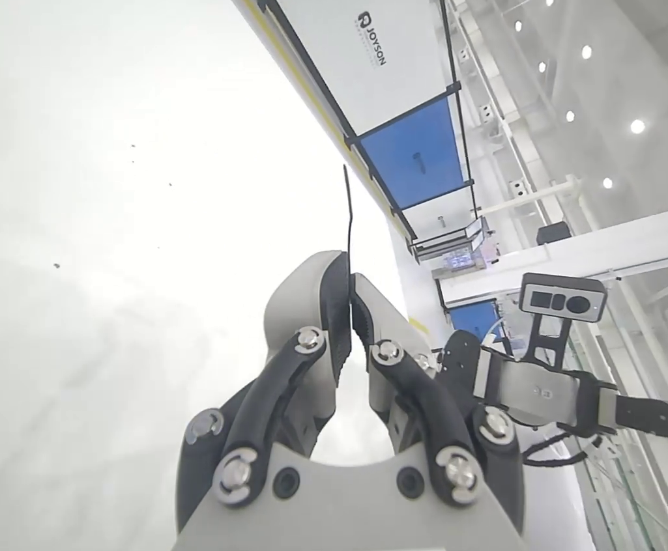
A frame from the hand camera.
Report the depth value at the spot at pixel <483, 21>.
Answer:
The camera is 484.4 cm from the spot at pixel <483, 21>.
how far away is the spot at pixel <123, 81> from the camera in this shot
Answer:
Depth: 19.3 cm.
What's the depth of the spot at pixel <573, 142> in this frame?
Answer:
Estimated at 414.3 cm.
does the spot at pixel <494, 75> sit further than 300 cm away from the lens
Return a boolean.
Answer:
true
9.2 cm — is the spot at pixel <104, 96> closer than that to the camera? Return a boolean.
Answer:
false
